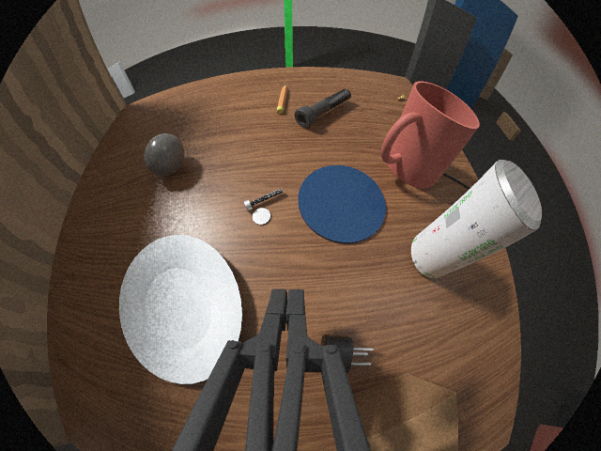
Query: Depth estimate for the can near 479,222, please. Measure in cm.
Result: 9.9 cm.
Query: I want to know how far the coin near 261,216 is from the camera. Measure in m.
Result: 0.211 m.
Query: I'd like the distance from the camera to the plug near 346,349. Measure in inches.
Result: 5.2 in.
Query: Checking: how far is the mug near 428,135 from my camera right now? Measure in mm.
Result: 166 mm.
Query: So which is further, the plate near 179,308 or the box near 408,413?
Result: The plate.
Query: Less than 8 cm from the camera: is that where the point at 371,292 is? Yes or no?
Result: No.
